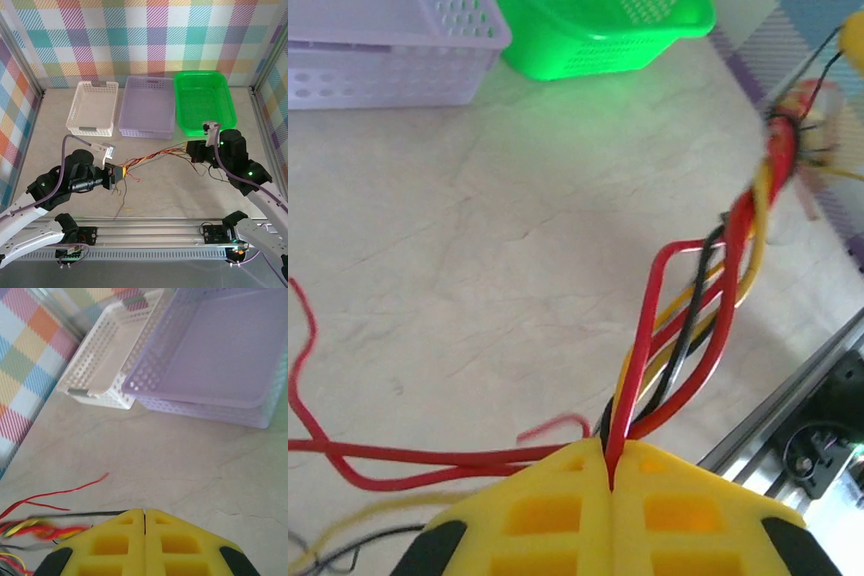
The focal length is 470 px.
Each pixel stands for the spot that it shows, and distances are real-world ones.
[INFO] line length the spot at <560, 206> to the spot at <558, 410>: 18 centimeters
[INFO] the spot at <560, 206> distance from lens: 43 centimeters
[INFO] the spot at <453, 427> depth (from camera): 31 centimeters
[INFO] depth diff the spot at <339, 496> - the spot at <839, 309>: -29 centimeters
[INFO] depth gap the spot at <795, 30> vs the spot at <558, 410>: 31 centimeters
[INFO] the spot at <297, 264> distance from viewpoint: 31 centimeters
